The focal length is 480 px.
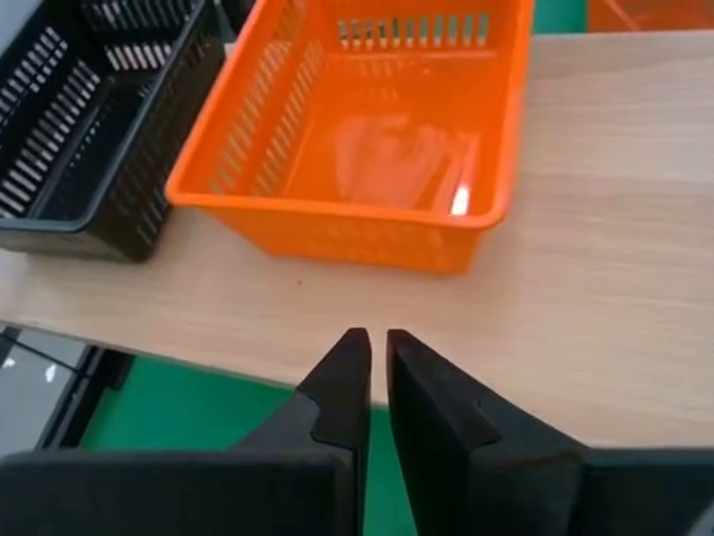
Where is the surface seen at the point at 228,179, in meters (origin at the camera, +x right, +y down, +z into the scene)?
(-0.052, -0.036, 0.193)

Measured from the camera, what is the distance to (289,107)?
232 millimetres

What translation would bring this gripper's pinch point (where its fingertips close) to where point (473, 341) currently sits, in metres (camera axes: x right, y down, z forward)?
(0.038, 0.007, 0.069)

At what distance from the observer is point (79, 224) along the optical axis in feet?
0.571

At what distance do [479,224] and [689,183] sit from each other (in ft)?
0.367

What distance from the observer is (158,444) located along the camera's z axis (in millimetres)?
341

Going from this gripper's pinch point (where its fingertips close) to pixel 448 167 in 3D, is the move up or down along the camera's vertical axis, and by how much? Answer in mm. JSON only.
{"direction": "up", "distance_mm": 65}

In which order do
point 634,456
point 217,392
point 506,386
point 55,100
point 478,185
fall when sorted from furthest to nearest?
point 217,392 > point 55,100 > point 478,185 > point 506,386 > point 634,456

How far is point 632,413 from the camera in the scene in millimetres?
158

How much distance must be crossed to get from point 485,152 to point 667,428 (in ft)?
0.396

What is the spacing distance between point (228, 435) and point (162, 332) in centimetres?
15.7

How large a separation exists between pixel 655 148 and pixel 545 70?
65 millimetres

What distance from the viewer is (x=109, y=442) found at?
350mm

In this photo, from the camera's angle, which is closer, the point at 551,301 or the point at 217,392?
the point at 551,301

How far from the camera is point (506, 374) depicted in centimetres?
17.1

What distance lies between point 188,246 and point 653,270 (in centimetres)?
19.5

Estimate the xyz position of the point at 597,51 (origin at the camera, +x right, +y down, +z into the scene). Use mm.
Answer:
(116, -104, 237)

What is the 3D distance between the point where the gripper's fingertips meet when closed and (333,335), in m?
0.082

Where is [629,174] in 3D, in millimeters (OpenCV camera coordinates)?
(110, -38, 200)

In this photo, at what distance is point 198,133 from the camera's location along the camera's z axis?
0.176 meters

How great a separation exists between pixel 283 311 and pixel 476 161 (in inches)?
4.21

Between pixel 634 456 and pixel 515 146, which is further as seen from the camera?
pixel 515 146

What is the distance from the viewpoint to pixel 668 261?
0.180 m

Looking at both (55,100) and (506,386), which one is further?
(55,100)

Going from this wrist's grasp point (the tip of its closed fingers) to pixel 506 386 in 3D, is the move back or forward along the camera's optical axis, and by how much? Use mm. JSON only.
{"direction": "forward", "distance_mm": 59}

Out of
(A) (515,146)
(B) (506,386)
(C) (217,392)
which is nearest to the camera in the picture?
(A) (515,146)

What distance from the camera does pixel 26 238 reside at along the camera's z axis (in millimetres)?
198
